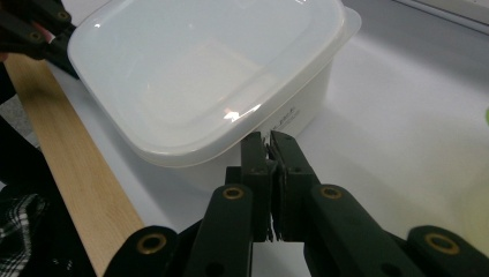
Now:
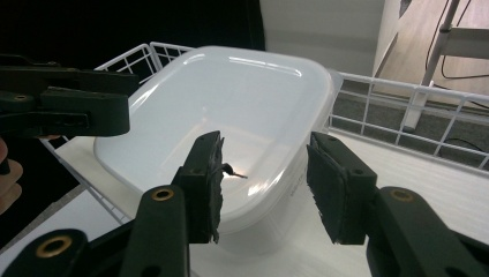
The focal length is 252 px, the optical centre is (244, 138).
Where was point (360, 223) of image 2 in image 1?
on the gripper
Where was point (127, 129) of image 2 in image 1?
moved
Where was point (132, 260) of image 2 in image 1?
on the gripper
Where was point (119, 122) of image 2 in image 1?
moved
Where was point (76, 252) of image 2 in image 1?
on the gripper
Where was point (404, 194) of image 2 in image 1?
on the gripper
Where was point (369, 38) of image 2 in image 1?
out of view
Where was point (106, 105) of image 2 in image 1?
moved
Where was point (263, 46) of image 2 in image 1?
out of view
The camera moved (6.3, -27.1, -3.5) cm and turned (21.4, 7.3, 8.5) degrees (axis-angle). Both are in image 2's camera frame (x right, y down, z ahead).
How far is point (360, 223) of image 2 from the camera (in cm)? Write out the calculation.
Same point in image 1: it moves with the camera, so can't triangulate
Depth ≈ 6.8 cm
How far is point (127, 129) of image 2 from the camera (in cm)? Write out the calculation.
Same point in image 1: it moved, so can't triangulate
Depth ≈ 14.4 cm
